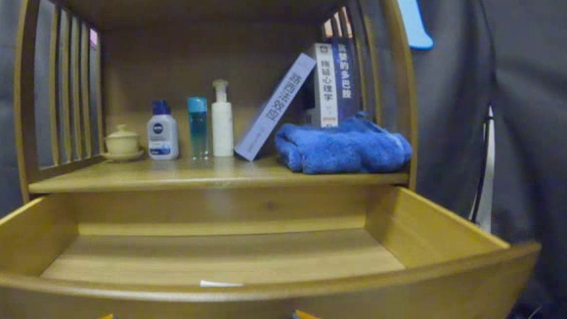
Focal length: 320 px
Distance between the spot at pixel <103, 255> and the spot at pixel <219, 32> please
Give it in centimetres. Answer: 58 centimetres
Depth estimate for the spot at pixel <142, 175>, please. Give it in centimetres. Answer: 40 centimetres
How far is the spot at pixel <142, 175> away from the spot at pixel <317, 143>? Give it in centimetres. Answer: 24 centimetres
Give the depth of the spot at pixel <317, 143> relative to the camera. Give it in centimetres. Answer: 41 centimetres
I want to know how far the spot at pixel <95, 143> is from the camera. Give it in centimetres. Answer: 60 centimetres
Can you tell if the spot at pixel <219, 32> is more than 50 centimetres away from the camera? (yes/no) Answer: yes
